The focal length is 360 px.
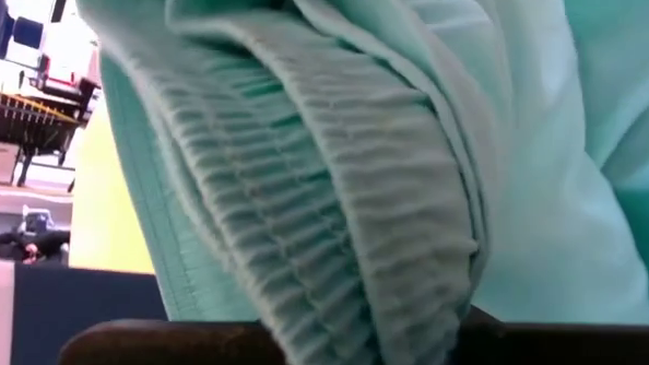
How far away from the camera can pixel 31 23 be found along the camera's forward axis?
0.39m

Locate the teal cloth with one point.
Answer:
[331, 186]

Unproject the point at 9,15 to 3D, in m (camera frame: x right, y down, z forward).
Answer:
(-0.335, -0.177, 0.375)

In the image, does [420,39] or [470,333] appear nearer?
[470,333]

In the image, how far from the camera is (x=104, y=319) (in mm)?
166

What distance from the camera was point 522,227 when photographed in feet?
0.36

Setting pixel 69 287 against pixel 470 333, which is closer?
pixel 470 333

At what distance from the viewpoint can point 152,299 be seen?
0.18 meters

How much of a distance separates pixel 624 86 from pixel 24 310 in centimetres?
25.8

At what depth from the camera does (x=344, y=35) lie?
0.266 feet

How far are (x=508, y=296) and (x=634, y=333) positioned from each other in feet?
0.28

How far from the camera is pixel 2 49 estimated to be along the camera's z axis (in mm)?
376

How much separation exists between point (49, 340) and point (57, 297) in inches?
0.79

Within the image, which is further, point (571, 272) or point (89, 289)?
point (89, 289)

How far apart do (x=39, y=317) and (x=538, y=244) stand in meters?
0.20

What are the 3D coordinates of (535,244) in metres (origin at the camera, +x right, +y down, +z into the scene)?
(0.066, 0.019, 0.110)

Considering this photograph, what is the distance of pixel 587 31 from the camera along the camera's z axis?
0.448 ft

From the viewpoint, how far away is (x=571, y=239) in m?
0.11
